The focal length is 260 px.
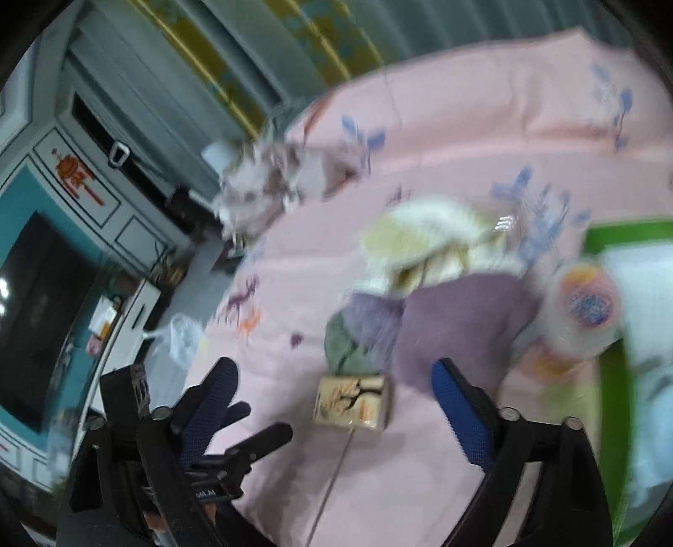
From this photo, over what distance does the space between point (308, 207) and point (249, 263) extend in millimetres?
184

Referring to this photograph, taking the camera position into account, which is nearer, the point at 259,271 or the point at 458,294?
the point at 458,294

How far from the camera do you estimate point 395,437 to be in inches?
8.41

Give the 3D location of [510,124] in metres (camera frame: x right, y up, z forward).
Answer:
(0.333, 0.311, 0.336)

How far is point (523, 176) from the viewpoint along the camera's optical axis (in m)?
0.300

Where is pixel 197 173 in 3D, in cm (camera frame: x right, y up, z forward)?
(-84.8, 71.3, 133.0)

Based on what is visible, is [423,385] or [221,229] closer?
[423,385]

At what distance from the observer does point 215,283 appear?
1616 millimetres

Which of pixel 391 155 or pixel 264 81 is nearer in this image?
pixel 391 155

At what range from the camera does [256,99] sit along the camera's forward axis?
81.8 centimetres

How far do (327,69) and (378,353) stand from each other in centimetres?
98.5

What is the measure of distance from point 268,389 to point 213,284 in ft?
4.939

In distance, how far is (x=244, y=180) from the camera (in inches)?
22.48

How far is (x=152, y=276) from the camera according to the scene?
1.916 metres

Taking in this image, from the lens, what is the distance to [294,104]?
64.6 centimetres

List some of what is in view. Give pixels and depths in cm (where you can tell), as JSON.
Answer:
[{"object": "round labelled tub", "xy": [585, 303]}, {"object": "TV cabinet", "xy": [125, 341], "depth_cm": 152.1}, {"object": "purple cloth", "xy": [454, 328], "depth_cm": 19.5}, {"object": "plastic bag", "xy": [181, 341], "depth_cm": 82.0}]

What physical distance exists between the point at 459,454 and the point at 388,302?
16.1cm

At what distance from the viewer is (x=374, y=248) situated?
0.269 metres
